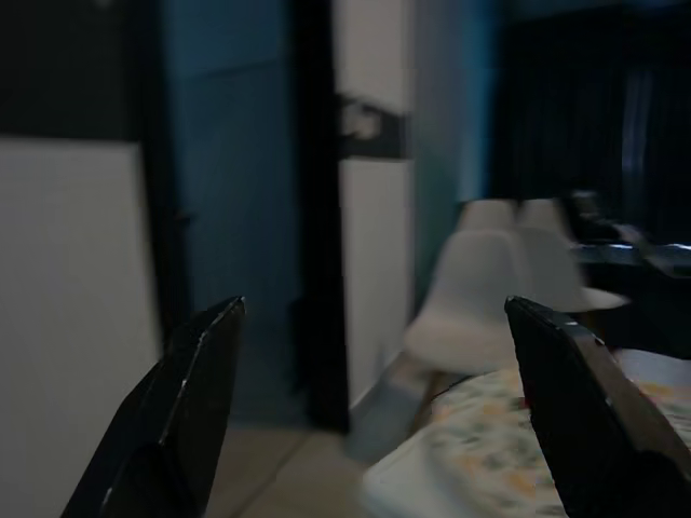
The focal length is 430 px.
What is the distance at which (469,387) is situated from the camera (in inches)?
28.42

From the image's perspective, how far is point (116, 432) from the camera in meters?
0.067

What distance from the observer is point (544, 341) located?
0.292ft

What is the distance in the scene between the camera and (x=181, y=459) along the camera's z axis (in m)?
0.071

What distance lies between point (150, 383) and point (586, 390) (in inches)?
2.97

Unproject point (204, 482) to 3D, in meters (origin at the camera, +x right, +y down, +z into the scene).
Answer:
(-0.026, 0.042, 0.080)

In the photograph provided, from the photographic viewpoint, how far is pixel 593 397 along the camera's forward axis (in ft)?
0.240

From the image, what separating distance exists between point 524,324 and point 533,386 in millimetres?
14

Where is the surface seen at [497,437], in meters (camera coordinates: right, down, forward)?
(0.207, 0.244, 0.586)

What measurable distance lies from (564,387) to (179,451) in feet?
0.230

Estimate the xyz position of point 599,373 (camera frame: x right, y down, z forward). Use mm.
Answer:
(44, 20, 75)

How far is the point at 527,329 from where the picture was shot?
97mm

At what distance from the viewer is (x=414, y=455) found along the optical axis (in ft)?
1.894

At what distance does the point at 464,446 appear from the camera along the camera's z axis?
571mm

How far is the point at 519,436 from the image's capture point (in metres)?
0.585
